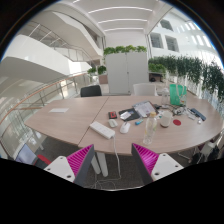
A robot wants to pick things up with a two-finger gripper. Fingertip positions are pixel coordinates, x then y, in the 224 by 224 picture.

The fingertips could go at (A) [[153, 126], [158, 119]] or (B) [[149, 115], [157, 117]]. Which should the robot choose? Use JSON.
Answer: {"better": "B", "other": "misses"}

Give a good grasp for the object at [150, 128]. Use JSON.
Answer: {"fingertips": [[148, 115], [157, 118]]}

